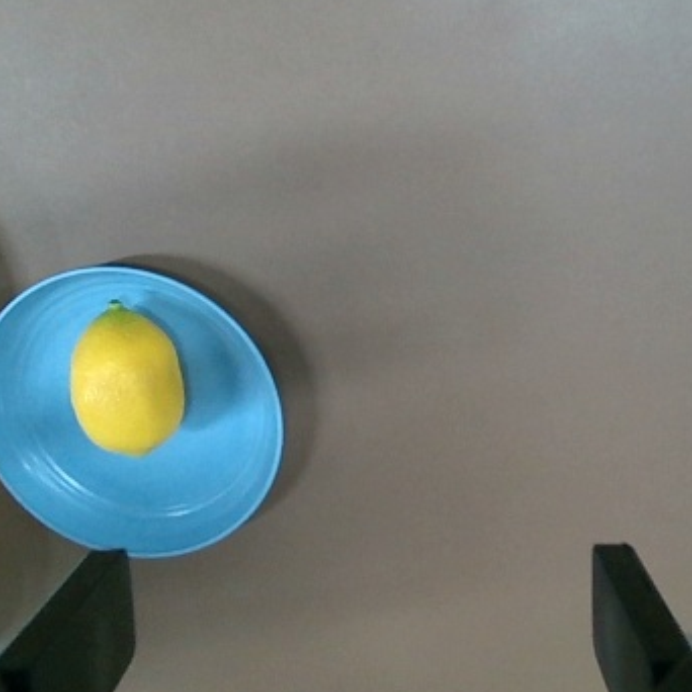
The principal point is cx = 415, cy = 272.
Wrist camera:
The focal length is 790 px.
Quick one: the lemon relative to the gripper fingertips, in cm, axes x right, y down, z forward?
[-15.4, -0.4, 27.8]

